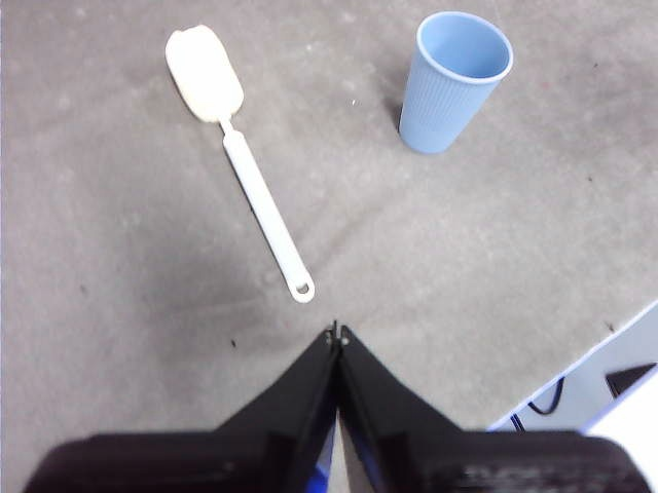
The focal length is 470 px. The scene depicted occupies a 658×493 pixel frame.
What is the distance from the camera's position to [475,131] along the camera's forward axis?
1.626ft

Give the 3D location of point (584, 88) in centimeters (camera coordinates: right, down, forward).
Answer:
(29.0, -18.6, 55.1)

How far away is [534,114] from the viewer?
1.704 ft

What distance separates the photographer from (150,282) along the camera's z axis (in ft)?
1.21

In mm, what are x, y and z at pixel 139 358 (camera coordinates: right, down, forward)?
(-143, 81, 340)

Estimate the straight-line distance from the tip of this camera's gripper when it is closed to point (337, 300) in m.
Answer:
0.25

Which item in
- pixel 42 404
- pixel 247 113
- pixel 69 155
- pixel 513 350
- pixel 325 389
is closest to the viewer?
pixel 325 389

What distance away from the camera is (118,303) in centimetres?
35.8

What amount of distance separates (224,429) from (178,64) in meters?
0.41

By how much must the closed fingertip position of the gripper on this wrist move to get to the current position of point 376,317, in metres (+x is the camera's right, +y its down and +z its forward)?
(0.032, 0.031, 0.247)

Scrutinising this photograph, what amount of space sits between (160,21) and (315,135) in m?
0.22

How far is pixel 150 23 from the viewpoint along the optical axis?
0.51m

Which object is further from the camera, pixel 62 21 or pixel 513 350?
pixel 62 21

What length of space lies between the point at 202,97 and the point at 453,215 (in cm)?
25.5

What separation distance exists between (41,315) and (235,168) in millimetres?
189

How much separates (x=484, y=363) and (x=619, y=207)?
0.761 ft

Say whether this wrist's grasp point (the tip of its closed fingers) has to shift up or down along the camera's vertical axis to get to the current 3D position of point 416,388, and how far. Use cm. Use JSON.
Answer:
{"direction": "down", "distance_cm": 8.2}

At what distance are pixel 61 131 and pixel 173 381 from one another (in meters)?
0.26

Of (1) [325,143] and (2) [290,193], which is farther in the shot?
(1) [325,143]

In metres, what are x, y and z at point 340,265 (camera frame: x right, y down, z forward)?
(0.003, 0.016, 0.397)

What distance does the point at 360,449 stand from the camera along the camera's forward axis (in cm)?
9.0

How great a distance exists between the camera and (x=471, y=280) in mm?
409

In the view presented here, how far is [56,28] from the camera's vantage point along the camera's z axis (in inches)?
19.15

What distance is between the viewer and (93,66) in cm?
46.9

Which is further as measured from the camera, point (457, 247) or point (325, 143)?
point (325, 143)

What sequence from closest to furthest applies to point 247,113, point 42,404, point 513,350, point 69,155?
point 42,404
point 513,350
point 69,155
point 247,113

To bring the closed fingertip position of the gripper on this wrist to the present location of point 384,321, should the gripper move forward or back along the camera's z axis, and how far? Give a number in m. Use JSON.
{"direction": "forward", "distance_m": 0.247}
